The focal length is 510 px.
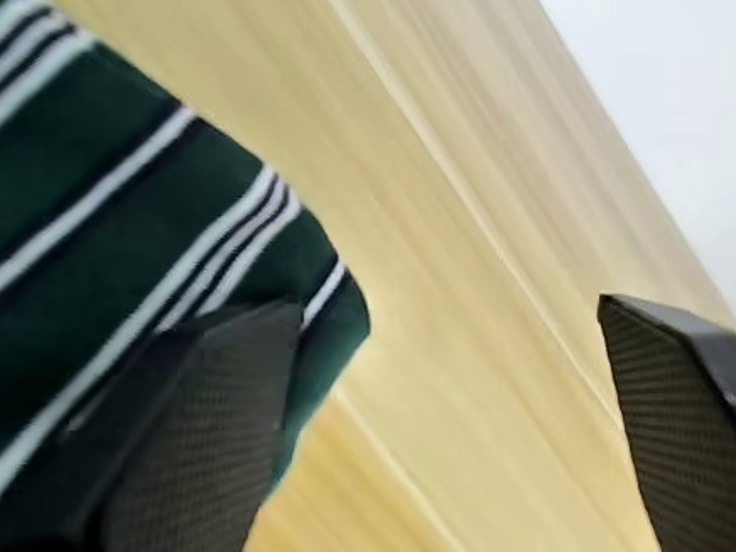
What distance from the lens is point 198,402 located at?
6.7 centimetres

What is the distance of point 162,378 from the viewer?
0.06 m

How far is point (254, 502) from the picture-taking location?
85mm

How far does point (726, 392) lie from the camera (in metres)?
0.06

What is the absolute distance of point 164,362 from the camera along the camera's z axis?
0.07 metres

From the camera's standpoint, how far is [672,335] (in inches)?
2.67

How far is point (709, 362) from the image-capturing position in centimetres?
6.1

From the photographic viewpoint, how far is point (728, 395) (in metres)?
0.06

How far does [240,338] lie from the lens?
7.9 centimetres
